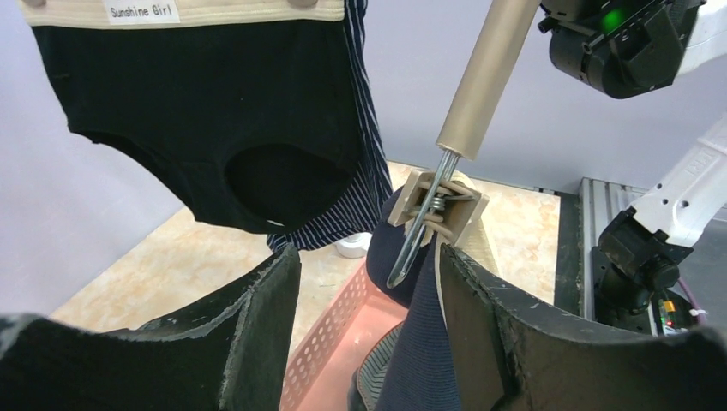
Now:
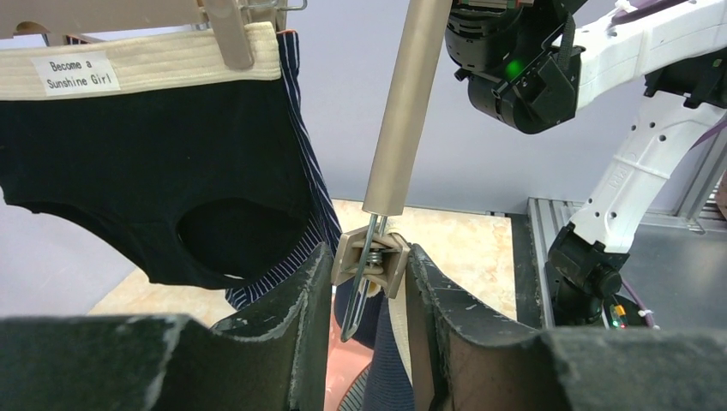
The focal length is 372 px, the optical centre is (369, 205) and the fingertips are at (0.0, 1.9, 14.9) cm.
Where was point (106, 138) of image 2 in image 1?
[163, 72]
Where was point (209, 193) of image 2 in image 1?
[259, 137]
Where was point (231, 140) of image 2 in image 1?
[286, 83]
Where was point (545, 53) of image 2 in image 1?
[656, 2]
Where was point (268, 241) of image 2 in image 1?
[313, 190]
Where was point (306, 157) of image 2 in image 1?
[363, 106]
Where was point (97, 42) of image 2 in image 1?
out of view
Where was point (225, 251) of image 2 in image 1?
[269, 197]
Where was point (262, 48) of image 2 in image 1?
out of view
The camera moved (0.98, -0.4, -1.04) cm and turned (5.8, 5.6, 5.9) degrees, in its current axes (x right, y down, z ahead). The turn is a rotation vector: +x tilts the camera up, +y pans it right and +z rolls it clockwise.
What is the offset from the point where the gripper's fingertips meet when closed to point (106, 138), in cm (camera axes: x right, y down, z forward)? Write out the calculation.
Same point in image 1: (163, 72)
Lens distortion: small
With the camera's turn undone = (163, 72) rotated by (-5.8, -5.6, -5.9) degrees = (108, 130)
Parallax in y = 130 − 138 = -8 px, too small to triangulate
Estimated depth ≈ 29.4 cm
Right of the camera ≈ -21.1 cm
Down from the camera ≈ -5.4 cm
Offset = (right, down, depth) − fingertips = (-21.1, -5.4, 29.4) − (0.0, 1.9, 14.9) = (-21.1, -7.3, 14.5) cm
Would closing now pinch that exact spot? no
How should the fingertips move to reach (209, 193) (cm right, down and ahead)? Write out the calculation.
Same point in image 1: (259, 137)
Lens distortion: small
With the camera's turn undone = (259, 137) rotated by (-5.8, -5.6, -5.9) degrees = (215, 187)
Parallax in x = 215 − 209 = 6 px, too small to triangulate
Estimated depth ≈ 30.2 cm
Right of the camera = (x − centre x) × depth ÷ focal length = (209 − 369) × 30.2 ÷ 372 = -13.0 cm
Down from the camera = (y − centre y) × depth ÷ focal length = (193 − 205) × 30.2 ÷ 372 = -1.0 cm
Offset = (right, down, depth) − fingertips = (-13.0, -1.0, 30.2) − (0.0, 1.9, 14.9) = (-13.0, -2.9, 15.3) cm
Would closing now pinch that exact spot? no
